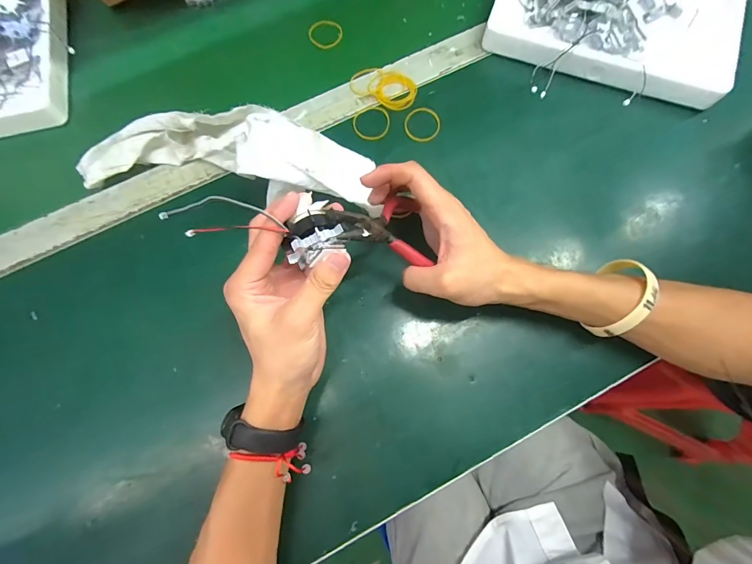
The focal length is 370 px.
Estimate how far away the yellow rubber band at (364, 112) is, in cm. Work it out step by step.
Opposite edges: (351, 123), (390, 123)
True span ≈ 4.0 cm
Span in the image = 390 − 351 = 39 px
Depth = focal length × true span / span in the image = 370 × 4.0 / 39 = 37.9 cm
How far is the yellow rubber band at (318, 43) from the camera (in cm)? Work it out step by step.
Opposite edges: (307, 35), (343, 35)
True span ≈ 4.1 cm
Span in the image = 343 − 307 = 36 px
Depth = focal length × true span / span in the image = 370 × 4.1 / 36 = 42.1 cm
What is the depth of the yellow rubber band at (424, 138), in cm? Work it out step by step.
Opposite edges: (403, 125), (441, 125)
True span ≈ 3.9 cm
Span in the image = 441 − 403 = 38 px
Depth = focal length × true span / span in the image = 370 × 3.9 / 38 = 38.0 cm
